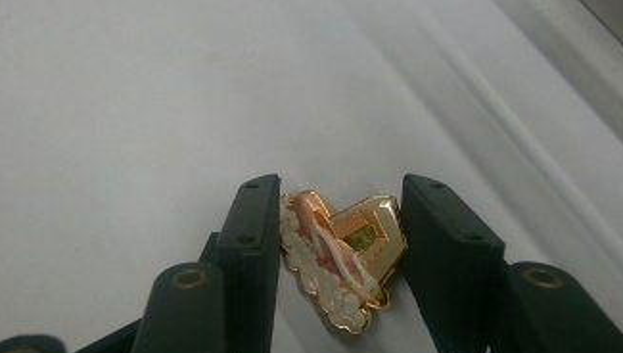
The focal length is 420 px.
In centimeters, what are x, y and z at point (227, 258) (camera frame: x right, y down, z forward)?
(-1.4, 1.3, 6.8)

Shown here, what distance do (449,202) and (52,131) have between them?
0.107m

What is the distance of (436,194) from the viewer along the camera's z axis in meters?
0.084

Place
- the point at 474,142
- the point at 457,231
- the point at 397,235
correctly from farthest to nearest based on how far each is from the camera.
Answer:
the point at 474,142 → the point at 397,235 → the point at 457,231

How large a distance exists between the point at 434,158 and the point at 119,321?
3.67 inches

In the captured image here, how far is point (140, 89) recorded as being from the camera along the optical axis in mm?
120

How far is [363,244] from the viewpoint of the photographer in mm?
100

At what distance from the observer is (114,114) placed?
117mm

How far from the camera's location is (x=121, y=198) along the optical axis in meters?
0.110

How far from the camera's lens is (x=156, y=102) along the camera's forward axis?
0.391 ft

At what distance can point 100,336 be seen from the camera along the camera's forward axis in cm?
10.0

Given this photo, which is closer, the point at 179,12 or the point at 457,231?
the point at 457,231

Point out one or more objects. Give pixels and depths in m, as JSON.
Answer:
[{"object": "small gold-rimmed enamel pin", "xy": [342, 256], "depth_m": 0.099}]

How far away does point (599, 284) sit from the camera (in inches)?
4.30

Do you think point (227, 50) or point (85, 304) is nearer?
point (85, 304)

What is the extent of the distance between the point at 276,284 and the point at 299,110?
0.163 ft

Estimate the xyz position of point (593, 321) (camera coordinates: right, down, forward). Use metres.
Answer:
(0.039, 0.020, 0.059)

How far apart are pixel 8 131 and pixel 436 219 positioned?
0.383 ft
